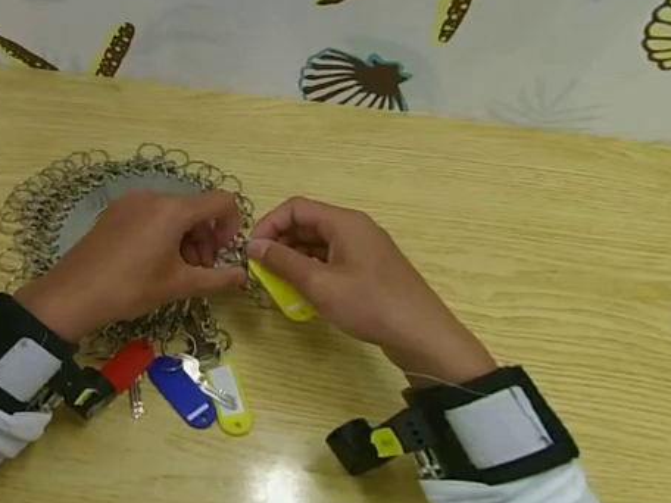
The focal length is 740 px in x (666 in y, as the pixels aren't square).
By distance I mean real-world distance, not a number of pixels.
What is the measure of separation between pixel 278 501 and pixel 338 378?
9.5 cm

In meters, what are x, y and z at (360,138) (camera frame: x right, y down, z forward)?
(0.021, -0.107, 0.660)

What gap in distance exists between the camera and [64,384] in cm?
40.9

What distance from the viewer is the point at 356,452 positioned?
46.5 centimetres

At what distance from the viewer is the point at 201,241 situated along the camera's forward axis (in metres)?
0.50

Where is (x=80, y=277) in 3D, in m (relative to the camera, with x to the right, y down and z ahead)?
(-0.139, 0.019, 0.403)

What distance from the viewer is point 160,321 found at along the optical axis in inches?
20.11

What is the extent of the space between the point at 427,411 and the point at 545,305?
20.3 cm

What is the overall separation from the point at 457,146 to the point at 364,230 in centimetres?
24.7

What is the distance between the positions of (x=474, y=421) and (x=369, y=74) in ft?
1.14

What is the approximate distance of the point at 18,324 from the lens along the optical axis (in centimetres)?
38.1

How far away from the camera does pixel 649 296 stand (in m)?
0.63

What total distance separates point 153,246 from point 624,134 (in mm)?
462

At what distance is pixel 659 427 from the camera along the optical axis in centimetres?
57.2

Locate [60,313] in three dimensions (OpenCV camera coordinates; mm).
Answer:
(-147, 41, 393)

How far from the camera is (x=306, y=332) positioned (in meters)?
0.54

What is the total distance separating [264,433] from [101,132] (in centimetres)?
29.5

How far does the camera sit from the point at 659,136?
2.362 ft
